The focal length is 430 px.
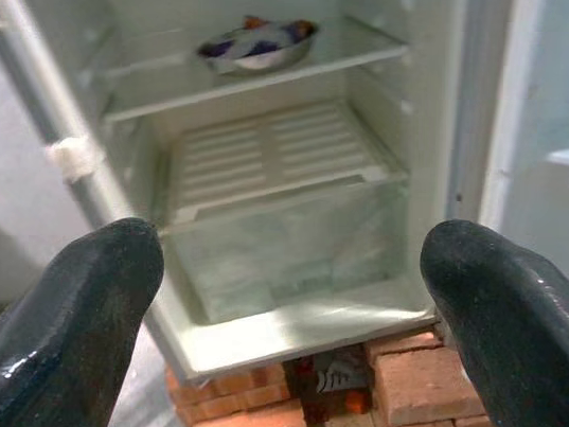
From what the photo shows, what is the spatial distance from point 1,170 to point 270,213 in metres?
0.647

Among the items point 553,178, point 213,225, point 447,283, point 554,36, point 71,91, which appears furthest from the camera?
point 213,225

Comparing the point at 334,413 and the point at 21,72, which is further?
the point at 334,413

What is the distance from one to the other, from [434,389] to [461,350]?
0.650m

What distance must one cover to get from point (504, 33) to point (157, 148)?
56.5 cm

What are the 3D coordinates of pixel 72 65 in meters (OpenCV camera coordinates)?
(-0.228, -0.160, 0.450)

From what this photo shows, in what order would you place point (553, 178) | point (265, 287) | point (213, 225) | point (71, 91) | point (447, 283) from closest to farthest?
1. point (447, 283)
2. point (553, 178)
3. point (71, 91)
4. point (213, 225)
5. point (265, 287)

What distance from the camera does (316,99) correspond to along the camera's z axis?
81.3cm

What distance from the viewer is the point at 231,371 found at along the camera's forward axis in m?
0.702

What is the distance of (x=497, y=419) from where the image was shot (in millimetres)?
79

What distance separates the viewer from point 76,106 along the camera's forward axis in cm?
43.9

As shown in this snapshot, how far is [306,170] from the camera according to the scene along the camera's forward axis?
2.079ft

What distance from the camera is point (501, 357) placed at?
76 mm

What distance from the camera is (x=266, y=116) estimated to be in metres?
0.797

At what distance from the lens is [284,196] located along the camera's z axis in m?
0.618

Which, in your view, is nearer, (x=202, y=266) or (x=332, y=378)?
(x=202, y=266)

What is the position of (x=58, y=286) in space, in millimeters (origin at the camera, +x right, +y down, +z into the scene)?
(-35, 11, 65)

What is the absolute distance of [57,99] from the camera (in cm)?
40.8

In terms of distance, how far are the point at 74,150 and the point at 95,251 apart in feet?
1.338

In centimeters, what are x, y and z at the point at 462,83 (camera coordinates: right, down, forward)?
(18.4, -13.5, 44.7)

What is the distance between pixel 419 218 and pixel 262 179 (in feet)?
0.786

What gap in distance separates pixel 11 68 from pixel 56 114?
0.179 ft

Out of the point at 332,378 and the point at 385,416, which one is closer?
the point at 385,416
